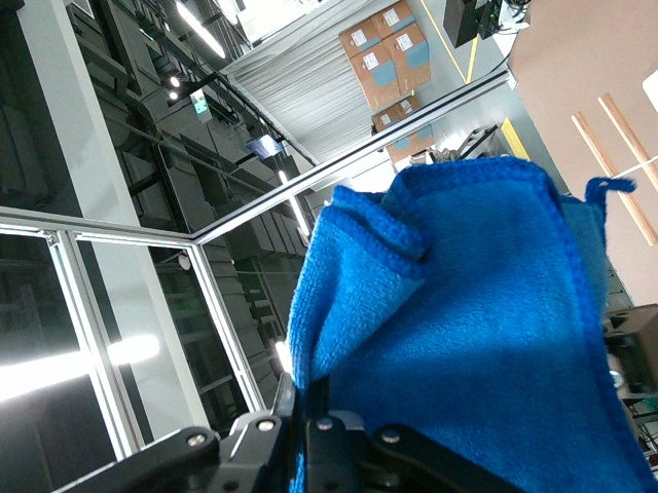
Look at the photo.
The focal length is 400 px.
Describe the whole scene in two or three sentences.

A fuzzy blue cloth is held up in front of a dark gripper, filling much of the view. Behind it are a metal frame with clear or reflective panels, bright strip lights and dark structures overhead. Cardboard boxes with white labels and a tan surface with light wooden rods are visible toward the upper right.

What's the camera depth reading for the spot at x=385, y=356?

15.4 cm

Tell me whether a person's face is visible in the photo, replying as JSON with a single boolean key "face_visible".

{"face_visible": false}

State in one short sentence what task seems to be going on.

A gripper seems to be picking up or handling a blue cloth.

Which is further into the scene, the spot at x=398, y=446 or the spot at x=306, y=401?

The spot at x=306, y=401

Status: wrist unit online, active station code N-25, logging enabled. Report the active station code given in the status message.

N-25

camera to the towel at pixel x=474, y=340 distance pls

15.0 cm

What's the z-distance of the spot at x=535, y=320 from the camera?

14.7 cm

